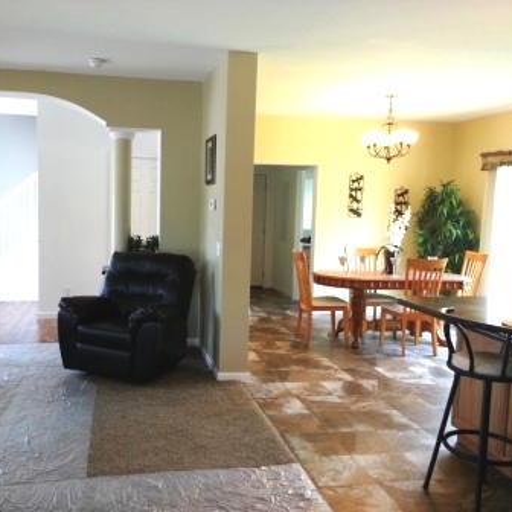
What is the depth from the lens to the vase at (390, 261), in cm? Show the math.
Edge pixels: (388, 249), (388, 274)
Actual span parallel to the image plane: about 26.6 cm
Apparent span = 274 - 249 = 25 px
Focal length: about 530 px
Distance from the camera = focal length * actual span / apparent span = 530 * 26.6 / 25 = 563.9 cm
